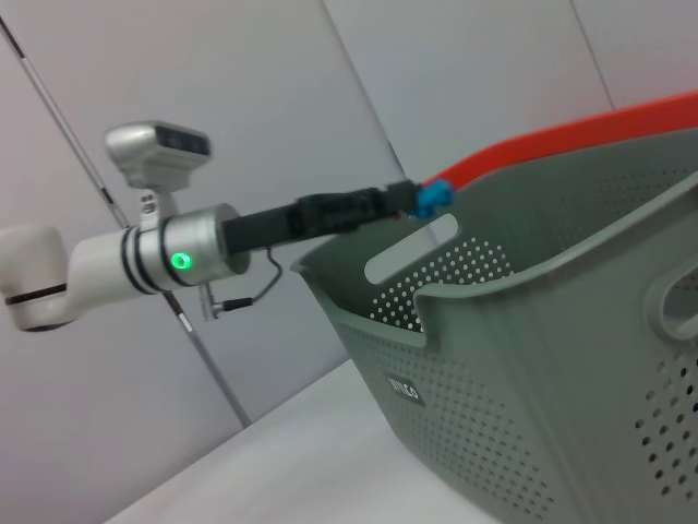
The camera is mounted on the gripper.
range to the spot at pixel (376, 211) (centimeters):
48.1
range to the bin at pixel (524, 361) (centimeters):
32.1
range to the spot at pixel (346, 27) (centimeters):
87.0
